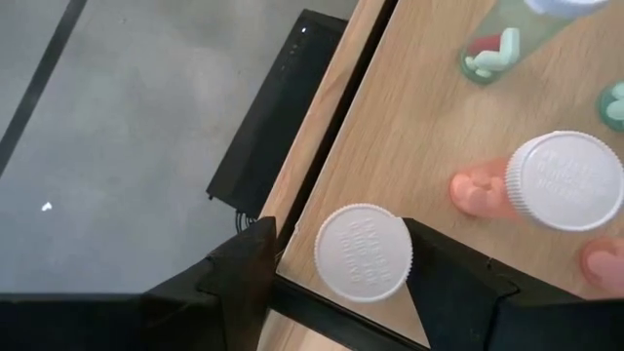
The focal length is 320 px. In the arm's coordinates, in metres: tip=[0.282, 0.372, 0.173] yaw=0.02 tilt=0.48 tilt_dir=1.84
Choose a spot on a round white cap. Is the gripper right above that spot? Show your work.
Round white cap: pixel (363, 247)
Spot straight below the gripper: (343, 233)
Error right in the picture ≈ 0.006 m
Error up in the picture ≈ -0.001 m
Picture right, in the arm's axes = (cos(yaw), sin(yaw)) = (cos(0.02), sin(0.02)) = (1.000, 0.020)
Picture up, in the arm's axes = (-sin(yaw), cos(yaw)) = (-0.020, 1.000)
Move = error right × picture right + error up × picture up = 0.006 × (1.000, 0.020) + (-0.001) × (-0.020, 1.000) = (0.006, -0.001) m
New position = tip + move = (0.282, 0.372) + (0.006, -0.001) = (0.288, 0.371) m
Distance to move = √(0.006² + (-0.001)²) = 0.006 m
Lined up (within 0.02 m)? 0.006 < 0.02, so yes
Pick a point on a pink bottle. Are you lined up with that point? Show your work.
Pink bottle: pixel (603, 250)
Spot straight below the gripper: (343, 233)
Error right in the picture ≈ 0.102 m
Error up in the picture ≈ -0.008 m
Picture right, in the arm's axes = (cos(yaw), sin(yaw)) = (cos(0.02), sin(0.02)) = (1.000, 0.020)
Picture up, in the arm's axes = (-sin(yaw), cos(yaw)) = (-0.020, 1.000)
Move = error right × picture right + error up × picture up = 0.102 × (1.000, 0.020) + (-0.008) × (-0.020, 1.000) = (0.102, -0.006) m
New position = tip + move = (0.282, 0.372) + (0.102, -0.006) = (0.384, 0.366) m
Distance to move = √(0.102² + (-0.006)²) = 0.102 m
Lined up (within 0.02 m)? 0.102 ≥ 0.02, so no
